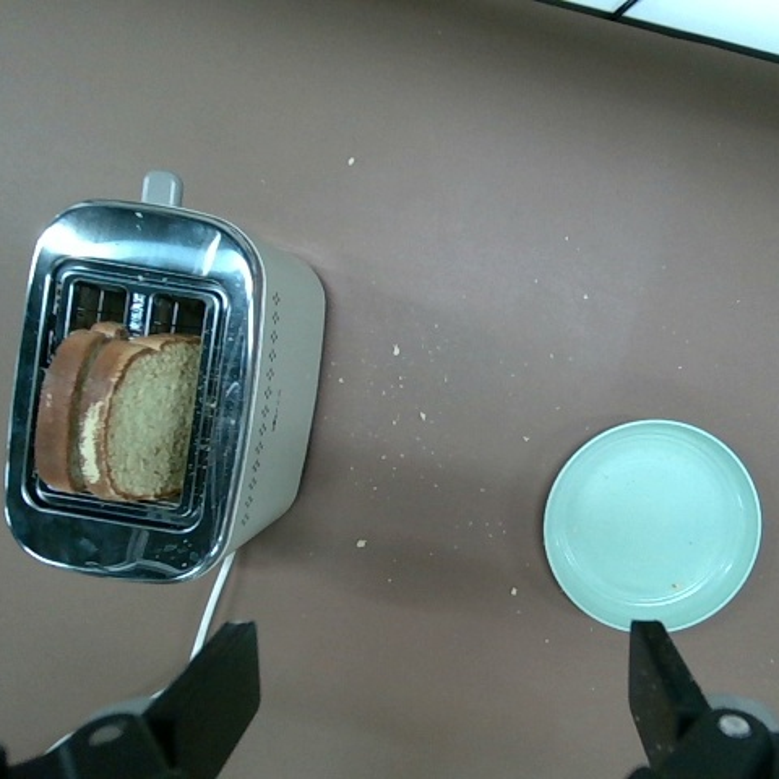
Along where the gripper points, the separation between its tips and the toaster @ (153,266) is 25 cm.
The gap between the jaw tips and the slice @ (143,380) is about 30 cm.
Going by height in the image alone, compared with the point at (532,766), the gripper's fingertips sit higher.
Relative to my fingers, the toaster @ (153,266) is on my left.
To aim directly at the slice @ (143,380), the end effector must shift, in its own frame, up.
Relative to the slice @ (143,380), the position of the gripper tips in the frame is lower.
